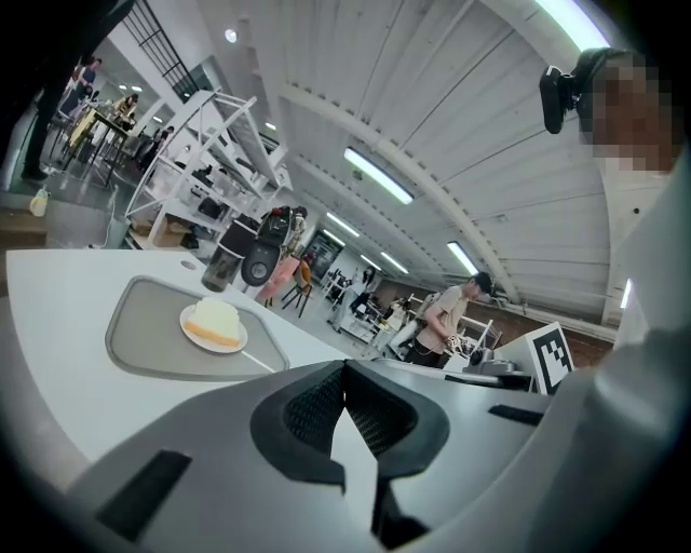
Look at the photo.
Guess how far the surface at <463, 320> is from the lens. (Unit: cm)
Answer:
315.6 cm.
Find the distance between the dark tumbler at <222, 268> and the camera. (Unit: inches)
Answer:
16.6 in.
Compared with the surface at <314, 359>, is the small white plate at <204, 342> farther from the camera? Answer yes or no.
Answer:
No.
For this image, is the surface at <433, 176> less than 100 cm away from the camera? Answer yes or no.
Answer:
No.
